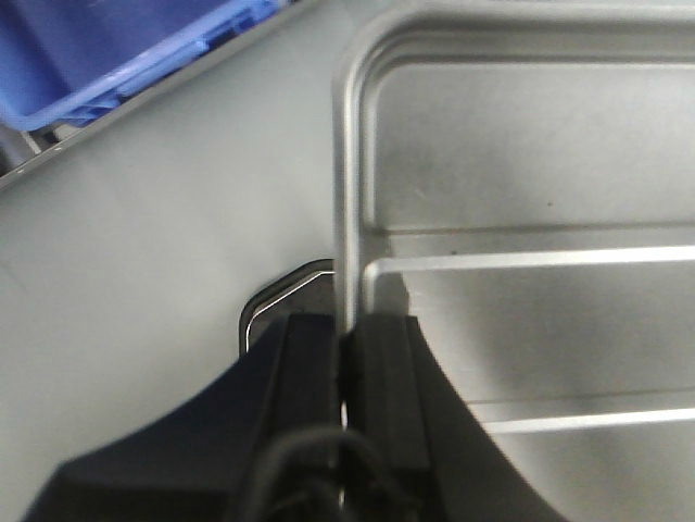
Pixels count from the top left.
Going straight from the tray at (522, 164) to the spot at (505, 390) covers 6.5 cm.
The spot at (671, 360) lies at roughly 15.1 cm from the camera.
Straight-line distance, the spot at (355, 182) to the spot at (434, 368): 4.5 cm.
